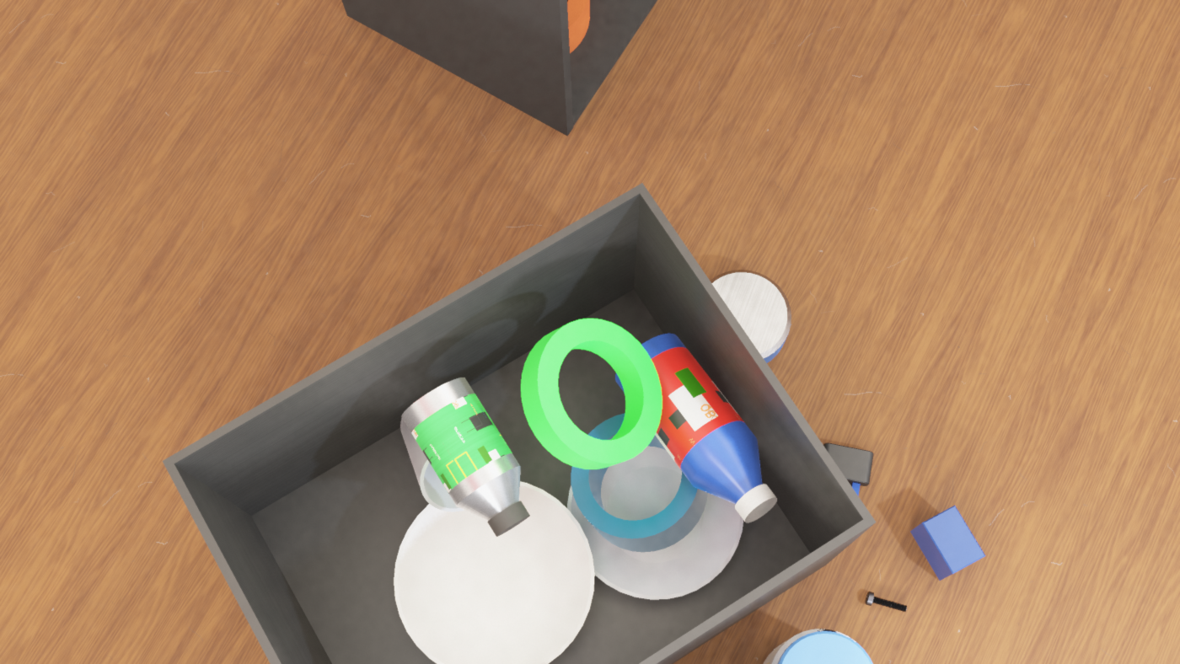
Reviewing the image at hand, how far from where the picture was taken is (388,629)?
3.685ft

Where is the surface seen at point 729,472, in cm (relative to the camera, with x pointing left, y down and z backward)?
(-10.5, 10.5, -101.0)

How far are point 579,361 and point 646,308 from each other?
7.8 cm

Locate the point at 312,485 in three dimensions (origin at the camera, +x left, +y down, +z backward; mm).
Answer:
(239, 133, -1160)

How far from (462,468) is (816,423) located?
13.55 inches

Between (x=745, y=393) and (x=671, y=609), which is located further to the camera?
(x=671, y=609)

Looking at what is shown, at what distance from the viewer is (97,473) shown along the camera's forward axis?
1169 mm

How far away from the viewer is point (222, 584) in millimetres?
1139

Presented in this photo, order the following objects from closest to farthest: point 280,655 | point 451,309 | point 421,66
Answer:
point 280,655, point 451,309, point 421,66

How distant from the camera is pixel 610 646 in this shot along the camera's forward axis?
111.7cm

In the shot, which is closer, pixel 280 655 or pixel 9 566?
pixel 280 655

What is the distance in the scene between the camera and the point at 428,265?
1.223 m

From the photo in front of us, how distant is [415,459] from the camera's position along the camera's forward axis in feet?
3.529

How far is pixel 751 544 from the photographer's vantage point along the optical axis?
1.141m

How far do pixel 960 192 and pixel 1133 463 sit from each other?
0.931 ft

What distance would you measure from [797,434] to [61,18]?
32.74 inches

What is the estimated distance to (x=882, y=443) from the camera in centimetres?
116.9

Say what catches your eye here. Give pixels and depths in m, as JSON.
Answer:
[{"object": "block", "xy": [947, 543], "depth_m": 1.097}]
